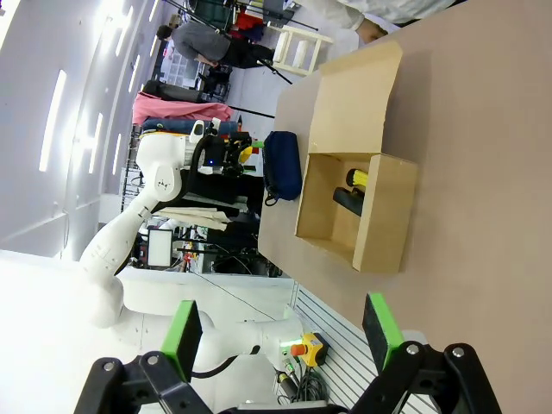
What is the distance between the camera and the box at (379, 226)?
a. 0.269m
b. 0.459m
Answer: b. 0.459m
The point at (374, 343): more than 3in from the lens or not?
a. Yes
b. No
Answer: a. Yes
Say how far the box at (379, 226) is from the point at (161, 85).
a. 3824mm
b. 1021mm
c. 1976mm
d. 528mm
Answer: c. 1976mm
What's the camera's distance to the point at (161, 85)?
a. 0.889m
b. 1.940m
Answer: b. 1.940m
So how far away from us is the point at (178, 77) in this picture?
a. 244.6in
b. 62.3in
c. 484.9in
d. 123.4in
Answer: a. 244.6in
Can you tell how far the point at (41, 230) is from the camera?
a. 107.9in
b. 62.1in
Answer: a. 107.9in
